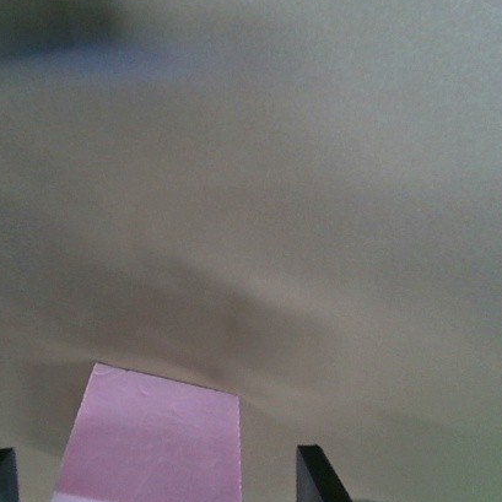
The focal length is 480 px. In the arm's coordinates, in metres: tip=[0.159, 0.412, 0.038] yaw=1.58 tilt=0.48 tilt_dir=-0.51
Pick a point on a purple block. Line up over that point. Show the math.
Purple block: pixel (146, 498)
Where the gripper would land: (158, 453)
Offset right in the picture ≈ 0.002 m
Offset up in the picture ≈ 0.000 m
Picture right, in the arm's axes = (cos(yaw), sin(yaw)) = (cos(1.58), sin(1.58)) = (-0.009, 1.000)
Picture up, in the arm's axes = (-sin(yaw), cos(yaw)) = (-1.000, -0.009)
Move = offset right * picture right + offset up * picture up = 0.002 * (-0.009, 1.000) + 0.000 * (-1.000, -0.009) = (0.000, 0.002) m
New position = tip + move = (0.159, 0.412) + (0.000, 0.002) = (0.159, 0.414) m
Length of the move = sqrt(0.000^2 + 0.002^2) = 0.002 m
Lined up already (within 0.02 m)? 0.002 < 0.02, so yes
